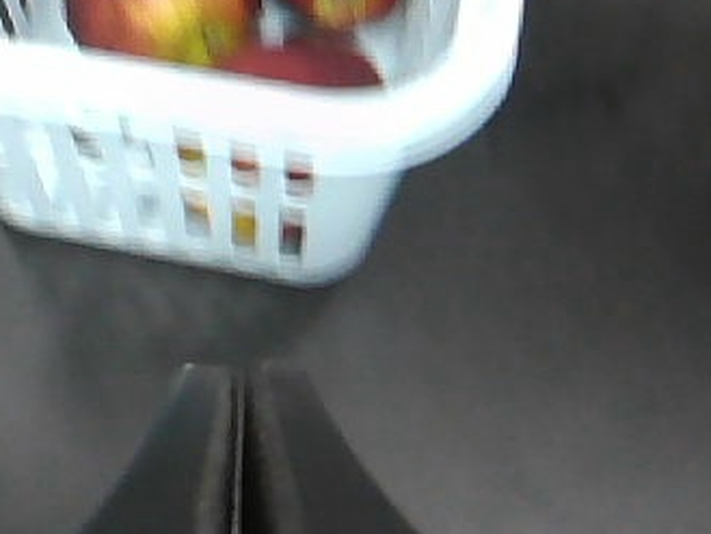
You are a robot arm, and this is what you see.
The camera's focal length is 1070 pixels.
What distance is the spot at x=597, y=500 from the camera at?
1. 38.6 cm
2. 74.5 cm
1.

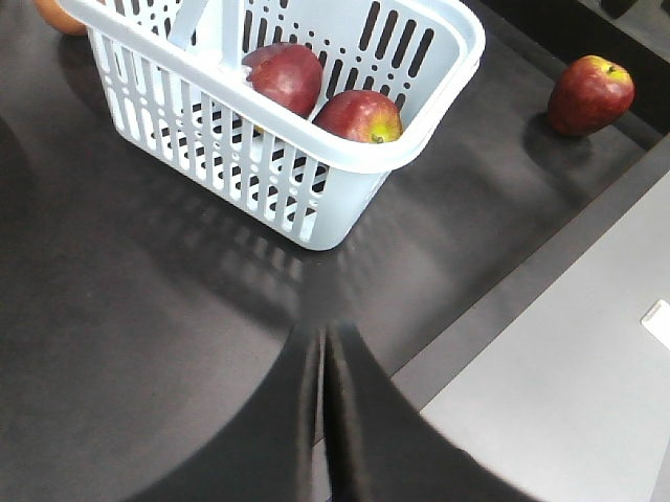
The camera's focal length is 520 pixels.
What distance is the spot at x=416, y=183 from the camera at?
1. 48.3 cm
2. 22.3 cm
1.

